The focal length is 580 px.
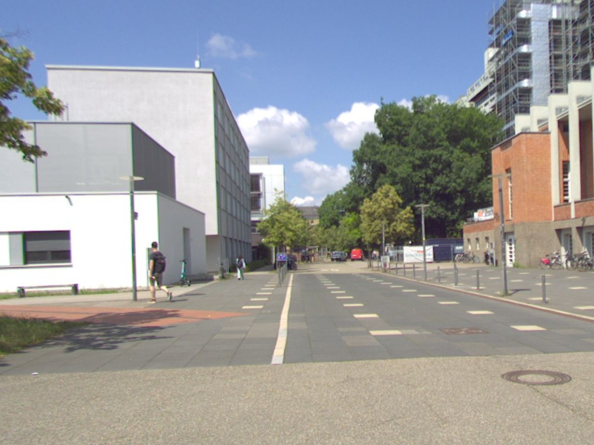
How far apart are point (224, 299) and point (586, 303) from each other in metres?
11.9

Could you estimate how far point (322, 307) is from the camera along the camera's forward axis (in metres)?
16.3

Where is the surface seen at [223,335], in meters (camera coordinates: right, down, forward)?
(-1.32, 2.02, 10.93)

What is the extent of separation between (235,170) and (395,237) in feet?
80.5

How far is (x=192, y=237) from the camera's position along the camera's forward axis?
38.2 metres

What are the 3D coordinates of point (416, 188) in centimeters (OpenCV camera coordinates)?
(1394, -392, 6659)

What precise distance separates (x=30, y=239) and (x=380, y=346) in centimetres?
2403

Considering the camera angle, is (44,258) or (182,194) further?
(182,194)

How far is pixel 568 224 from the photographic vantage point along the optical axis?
34839 mm

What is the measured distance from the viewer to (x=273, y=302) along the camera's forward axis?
18.6 meters

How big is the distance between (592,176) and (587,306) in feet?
85.7

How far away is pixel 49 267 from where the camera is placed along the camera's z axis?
1125 inches

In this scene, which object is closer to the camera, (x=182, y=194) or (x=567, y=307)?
(x=567, y=307)

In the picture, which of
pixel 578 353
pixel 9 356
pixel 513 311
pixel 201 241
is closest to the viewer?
pixel 578 353

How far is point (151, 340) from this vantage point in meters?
10.4

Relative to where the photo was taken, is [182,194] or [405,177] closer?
[182,194]

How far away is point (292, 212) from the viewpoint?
49.0m

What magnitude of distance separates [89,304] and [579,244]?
1087 inches

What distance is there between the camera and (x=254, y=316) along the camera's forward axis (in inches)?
570

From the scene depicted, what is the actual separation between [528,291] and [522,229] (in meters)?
18.6

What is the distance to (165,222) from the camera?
30.7 m

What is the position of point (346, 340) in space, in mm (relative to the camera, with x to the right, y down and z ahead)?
(845, 1940, 9680)

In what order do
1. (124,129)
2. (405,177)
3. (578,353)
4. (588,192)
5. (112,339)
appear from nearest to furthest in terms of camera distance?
(578,353) < (112,339) < (124,129) < (588,192) < (405,177)
